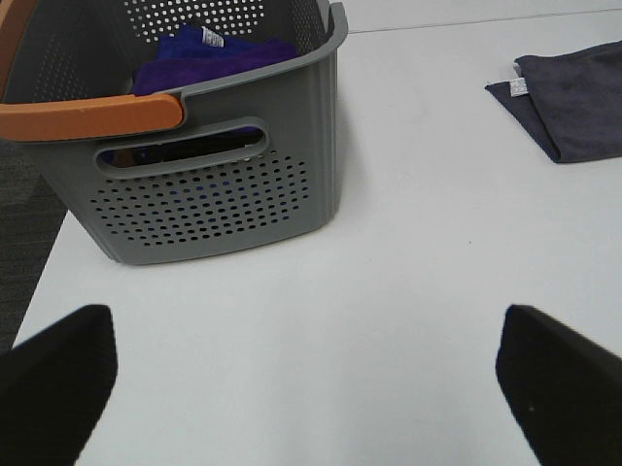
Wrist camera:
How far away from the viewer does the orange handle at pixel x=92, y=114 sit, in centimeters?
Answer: About 25.8 centimeters.
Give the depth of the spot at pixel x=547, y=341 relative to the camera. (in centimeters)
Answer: About 10.0 centimeters.
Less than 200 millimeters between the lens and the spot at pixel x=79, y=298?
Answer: No.
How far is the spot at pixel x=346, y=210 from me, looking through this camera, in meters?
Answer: About 0.416 meters.
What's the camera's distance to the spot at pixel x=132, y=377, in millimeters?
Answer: About 337 millimeters.
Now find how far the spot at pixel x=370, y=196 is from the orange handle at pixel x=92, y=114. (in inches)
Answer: About 9.5 inches.
